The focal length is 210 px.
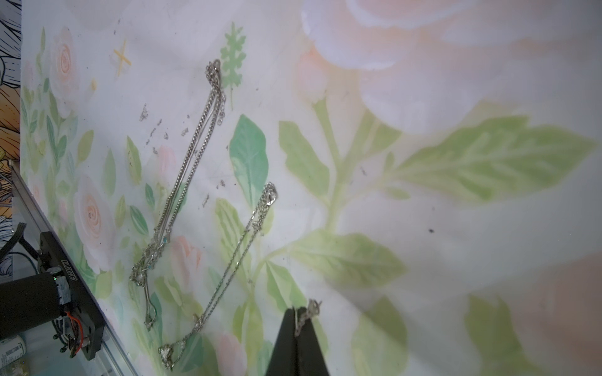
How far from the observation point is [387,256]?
10.1 centimetres

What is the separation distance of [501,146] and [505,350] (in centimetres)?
7.5

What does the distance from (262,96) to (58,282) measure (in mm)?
379

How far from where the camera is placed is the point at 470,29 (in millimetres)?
81

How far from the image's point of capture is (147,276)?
0.21 m

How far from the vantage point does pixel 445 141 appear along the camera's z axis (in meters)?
0.09

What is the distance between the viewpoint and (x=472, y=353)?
8.9cm

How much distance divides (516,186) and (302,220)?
0.299 feet

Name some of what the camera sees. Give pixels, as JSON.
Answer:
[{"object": "heavier chain", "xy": [195, 146]}]

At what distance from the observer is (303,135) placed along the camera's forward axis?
11.7 cm

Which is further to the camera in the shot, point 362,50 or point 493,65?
point 362,50

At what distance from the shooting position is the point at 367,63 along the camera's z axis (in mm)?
98

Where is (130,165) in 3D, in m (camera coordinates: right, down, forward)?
(-0.161, -0.028, 0.206)

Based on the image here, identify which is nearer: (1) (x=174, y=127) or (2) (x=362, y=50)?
(2) (x=362, y=50)

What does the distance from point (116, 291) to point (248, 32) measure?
289 mm

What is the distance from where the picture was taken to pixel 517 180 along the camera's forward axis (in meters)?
0.08

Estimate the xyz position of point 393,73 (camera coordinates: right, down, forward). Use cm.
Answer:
(4.4, -5.1, 9.4)

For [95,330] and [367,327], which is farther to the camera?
[95,330]
